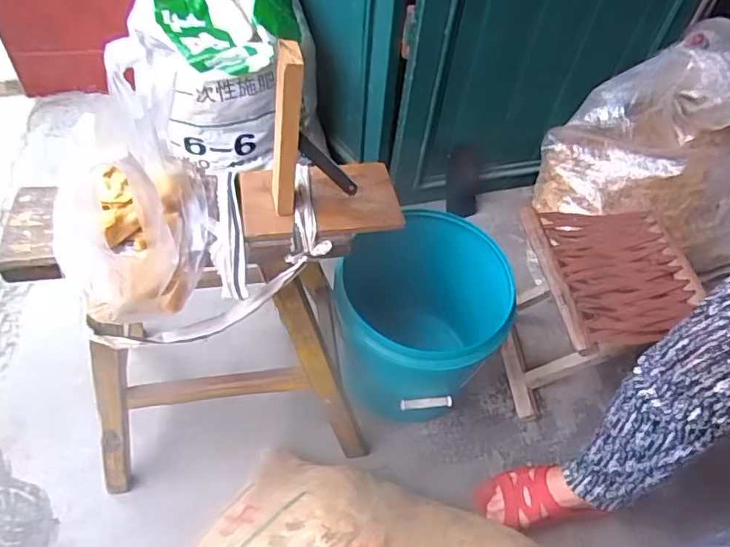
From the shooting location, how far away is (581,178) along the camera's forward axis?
3.511 ft

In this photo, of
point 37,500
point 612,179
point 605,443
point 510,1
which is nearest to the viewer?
point 605,443

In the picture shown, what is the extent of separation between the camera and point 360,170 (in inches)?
24.98

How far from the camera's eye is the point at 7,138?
1266 millimetres

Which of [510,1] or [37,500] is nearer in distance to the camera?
[37,500]

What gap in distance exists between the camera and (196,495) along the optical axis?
84.2cm

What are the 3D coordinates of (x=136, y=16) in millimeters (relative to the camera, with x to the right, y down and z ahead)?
(-406, -458, 976)

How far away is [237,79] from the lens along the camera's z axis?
901mm

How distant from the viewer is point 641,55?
108.9 centimetres

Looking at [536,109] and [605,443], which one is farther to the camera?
[536,109]

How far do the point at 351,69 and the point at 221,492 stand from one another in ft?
3.138

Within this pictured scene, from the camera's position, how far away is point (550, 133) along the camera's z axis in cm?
111.5

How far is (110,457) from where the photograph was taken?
0.779 meters

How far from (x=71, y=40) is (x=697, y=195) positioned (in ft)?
4.576

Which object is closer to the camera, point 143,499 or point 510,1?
point 143,499

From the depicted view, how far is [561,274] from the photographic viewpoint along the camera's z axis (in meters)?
0.820

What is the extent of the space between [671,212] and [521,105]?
364 mm

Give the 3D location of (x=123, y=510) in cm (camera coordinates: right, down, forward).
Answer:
(-35.5, 35.0, 81.0)

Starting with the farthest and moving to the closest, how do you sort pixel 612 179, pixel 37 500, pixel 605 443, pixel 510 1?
pixel 612 179, pixel 510 1, pixel 37 500, pixel 605 443

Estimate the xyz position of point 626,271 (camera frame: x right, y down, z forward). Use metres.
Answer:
(0.414, -0.003, 0.848)

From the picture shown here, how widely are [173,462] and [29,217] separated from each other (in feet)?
1.490

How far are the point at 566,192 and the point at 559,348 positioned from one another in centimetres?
32.0

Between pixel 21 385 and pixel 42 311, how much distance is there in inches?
5.67
